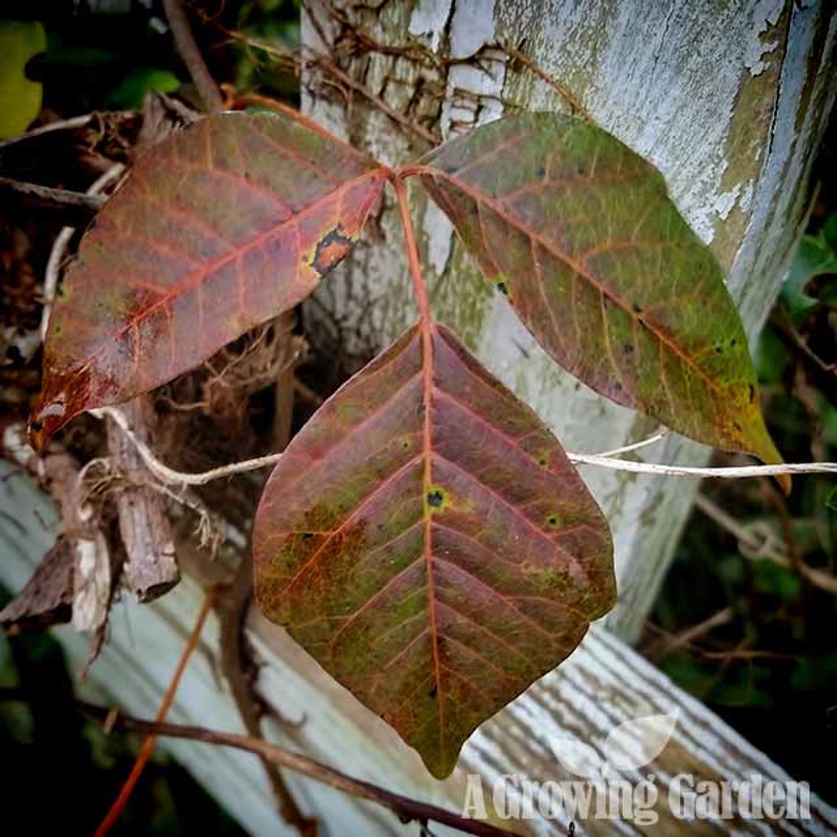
From the camera's viewpoint, the farther of the large lower leaf at (430, 543) and the dead brown vine tendril at (300, 768) is the dead brown vine tendril.
Of the point at (428, 523) and the point at (382, 324), the camera is closer to the point at (428, 523).
The scene depth at the point at (356, 419) is 0.24 meters.
